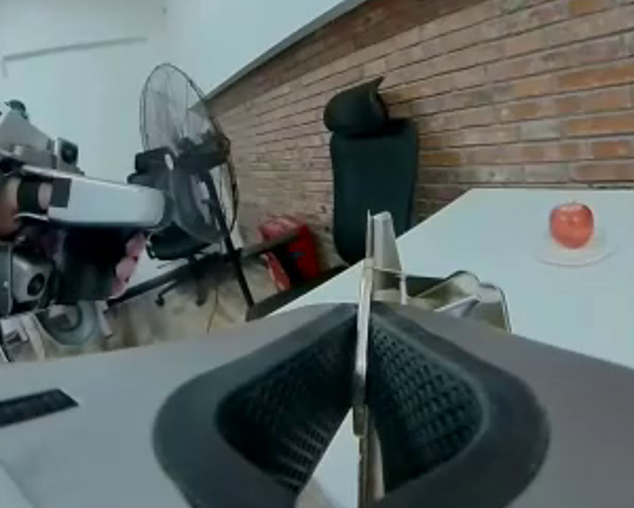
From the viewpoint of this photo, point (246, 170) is 242 cm away.
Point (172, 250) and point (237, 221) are 76 cm apart.
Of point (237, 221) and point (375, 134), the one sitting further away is point (237, 221).
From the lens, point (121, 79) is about 241 cm away.
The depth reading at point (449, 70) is 80 cm.
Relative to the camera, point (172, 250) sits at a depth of 249 cm.
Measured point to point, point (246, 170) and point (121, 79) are 151 cm apart.
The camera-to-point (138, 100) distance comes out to 253 cm.
